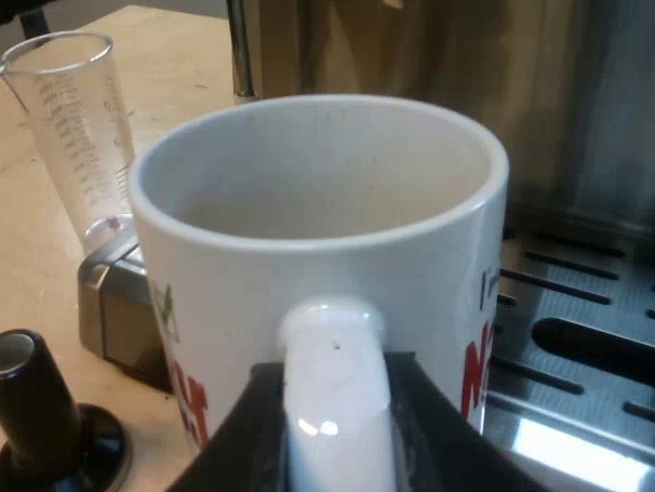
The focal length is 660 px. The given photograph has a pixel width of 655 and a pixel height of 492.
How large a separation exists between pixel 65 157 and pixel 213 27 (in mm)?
384

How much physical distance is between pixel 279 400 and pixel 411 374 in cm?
2.1

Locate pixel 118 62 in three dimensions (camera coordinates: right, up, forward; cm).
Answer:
(-19.1, 16.8, 61.3)

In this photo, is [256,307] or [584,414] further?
[584,414]

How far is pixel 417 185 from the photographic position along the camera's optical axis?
17.4 centimetres

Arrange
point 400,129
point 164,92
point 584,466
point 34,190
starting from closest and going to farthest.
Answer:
point 400,129, point 584,466, point 34,190, point 164,92

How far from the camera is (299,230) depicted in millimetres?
190

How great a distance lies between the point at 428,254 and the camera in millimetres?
121

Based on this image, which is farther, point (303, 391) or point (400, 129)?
point (400, 129)

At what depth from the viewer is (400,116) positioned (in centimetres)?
17.1

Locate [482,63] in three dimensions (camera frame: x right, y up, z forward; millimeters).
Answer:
(62, 74, 268)

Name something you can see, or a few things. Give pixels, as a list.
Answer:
- measuring glass [68, 124]

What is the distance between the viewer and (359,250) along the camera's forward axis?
0.376 ft

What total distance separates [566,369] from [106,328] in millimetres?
185

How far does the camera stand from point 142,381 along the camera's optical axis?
0.301 metres

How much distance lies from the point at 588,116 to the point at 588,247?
0.177ft

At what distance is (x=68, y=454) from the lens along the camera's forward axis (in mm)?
247

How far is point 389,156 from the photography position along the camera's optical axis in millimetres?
177
